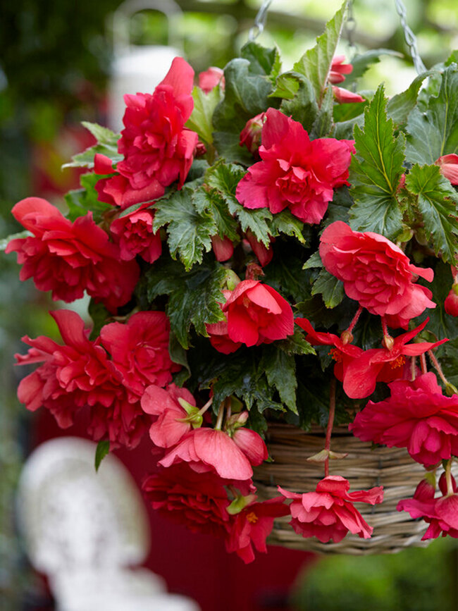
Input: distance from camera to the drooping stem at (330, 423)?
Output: It's about 0.959 m away.
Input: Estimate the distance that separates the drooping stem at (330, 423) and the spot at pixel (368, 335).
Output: Around 0.089 m, point to point.
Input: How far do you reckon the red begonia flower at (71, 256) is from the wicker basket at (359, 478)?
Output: About 0.355 m, straight-line.
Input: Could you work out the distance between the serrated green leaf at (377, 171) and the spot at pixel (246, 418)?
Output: About 0.254 m, straight-line.
